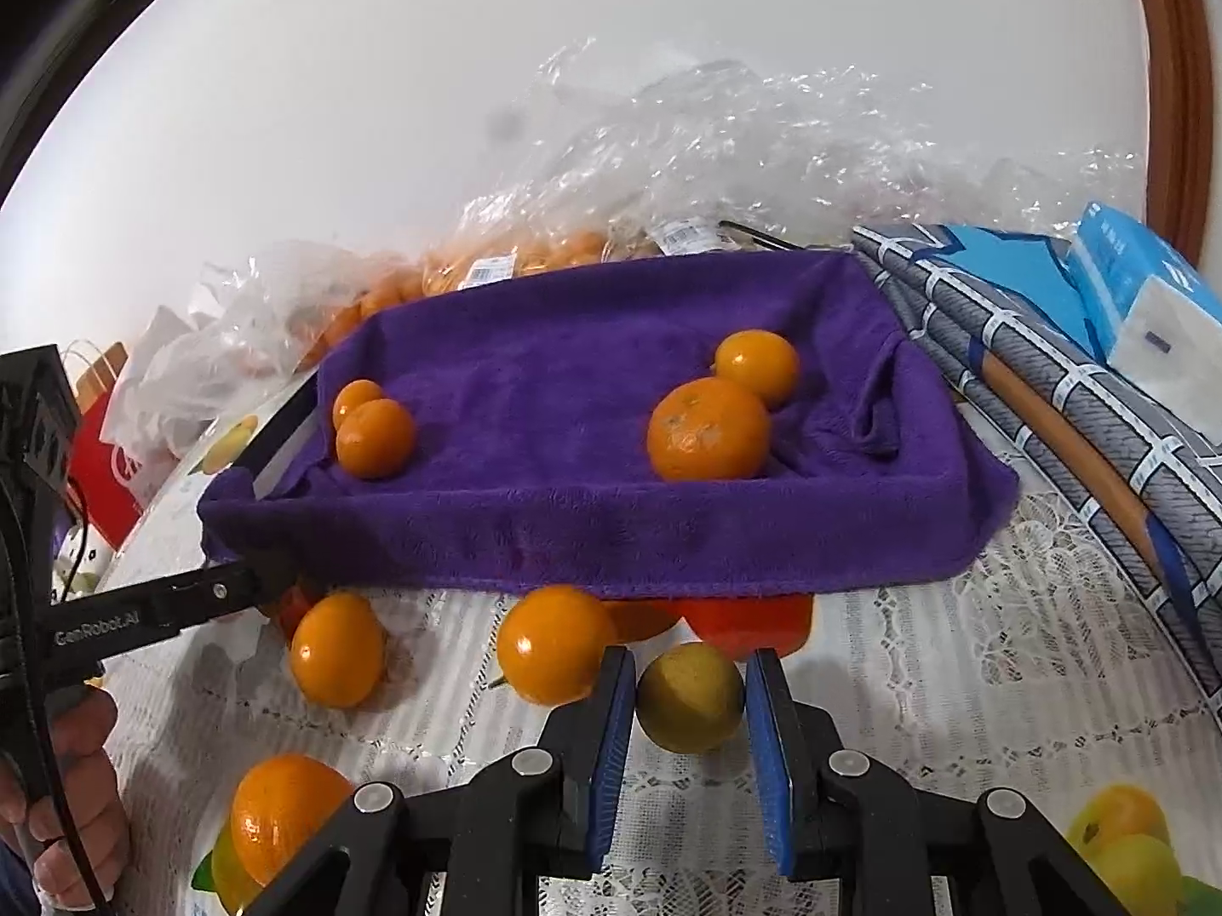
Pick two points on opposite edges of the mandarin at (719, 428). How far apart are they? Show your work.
True span ≈ 4.0 cm
Endpoints: (647, 430), (769, 427)
Apparent span = √((769 − 647)² + (430 − 427)²) = 122 px
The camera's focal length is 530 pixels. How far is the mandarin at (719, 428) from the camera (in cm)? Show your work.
Distance = focal length × true span ÷ apparent span = 530 × 4.0 ÷ 122 = 17.4 cm
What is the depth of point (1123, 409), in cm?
12.8
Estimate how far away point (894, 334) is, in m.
0.185
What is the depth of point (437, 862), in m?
0.065
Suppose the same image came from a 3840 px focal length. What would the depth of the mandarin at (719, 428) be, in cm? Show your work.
Distance = focal length × true span ÷ apparent span = 3840 × 4.0 ÷ 122 = 125.9 cm
